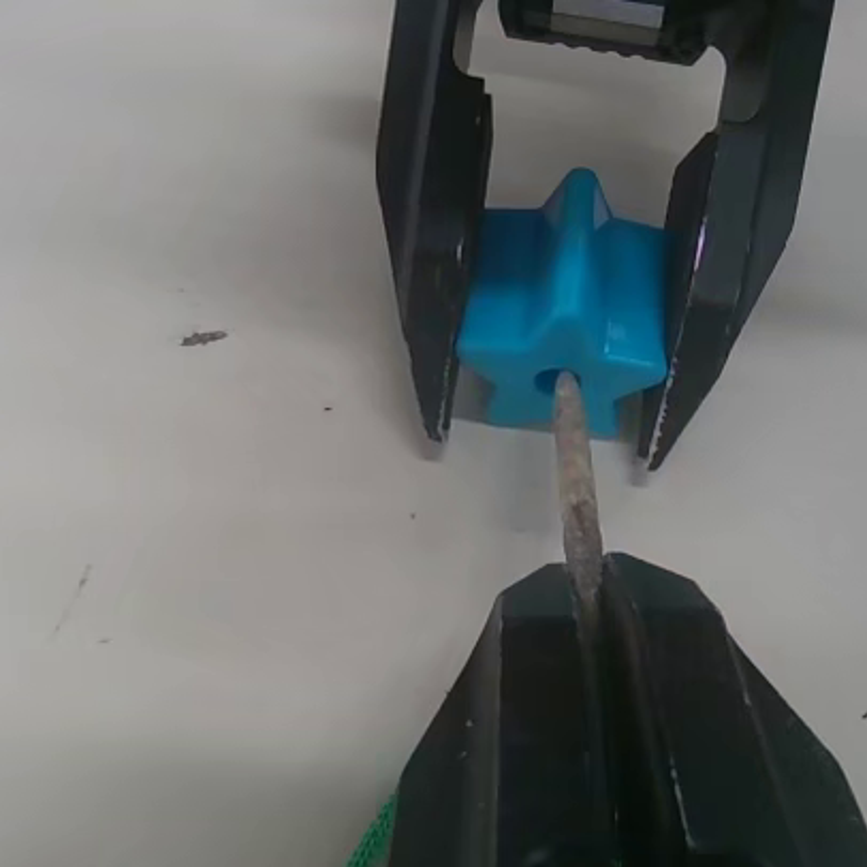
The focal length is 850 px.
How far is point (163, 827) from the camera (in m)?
0.11
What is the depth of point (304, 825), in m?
0.11
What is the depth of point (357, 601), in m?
0.12
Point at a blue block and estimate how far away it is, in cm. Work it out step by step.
Pixel: (566, 293)
Endpoints: (468, 302), (663, 302)
Size in pixels = 663 - 468 = 195 px
True size ≈ 2.9 cm
Depth = focal length × true size / size in pixels = 850 × 2.9 / 195 = 12.6 cm
